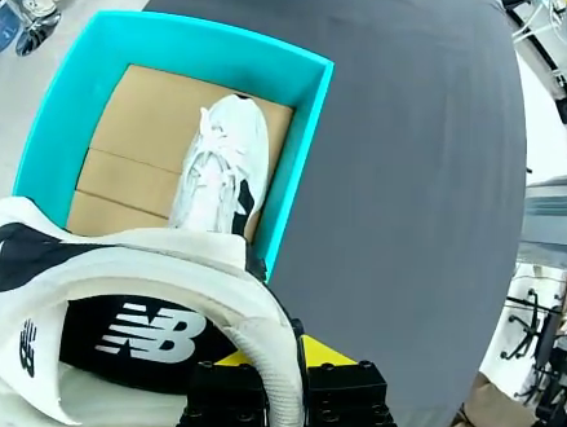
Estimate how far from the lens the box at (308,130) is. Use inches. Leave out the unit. 10.0
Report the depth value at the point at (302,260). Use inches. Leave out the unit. 15.5
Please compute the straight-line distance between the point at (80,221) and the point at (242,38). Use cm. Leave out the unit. 32.4
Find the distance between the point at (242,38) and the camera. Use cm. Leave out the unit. 24.8
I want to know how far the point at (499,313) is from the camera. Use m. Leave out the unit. 0.507
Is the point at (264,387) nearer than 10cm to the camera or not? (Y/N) Y.
